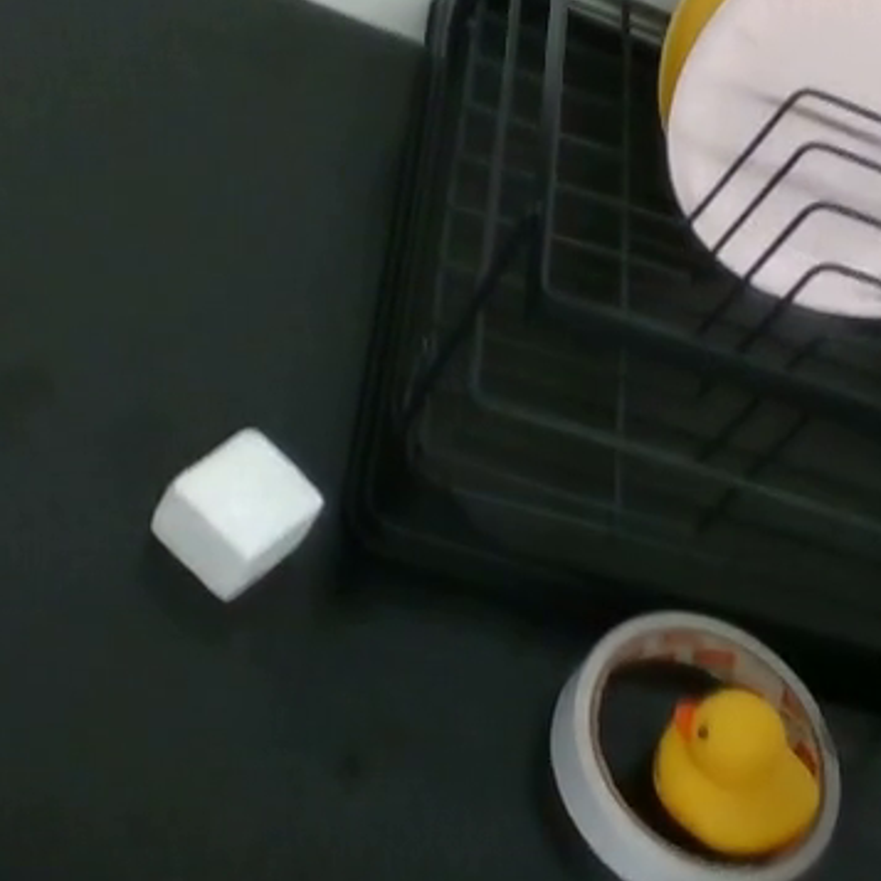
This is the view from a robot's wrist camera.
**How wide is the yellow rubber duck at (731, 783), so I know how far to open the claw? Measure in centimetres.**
Roughly 4.3 cm.

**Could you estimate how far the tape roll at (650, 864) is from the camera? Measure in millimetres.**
It's roughly 452 mm from the lens.

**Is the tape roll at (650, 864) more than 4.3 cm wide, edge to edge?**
yes

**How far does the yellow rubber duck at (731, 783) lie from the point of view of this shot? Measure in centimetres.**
46.4 cm, roughly.

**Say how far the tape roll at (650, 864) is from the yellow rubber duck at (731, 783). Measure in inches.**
About 1.4 in, straight-line.

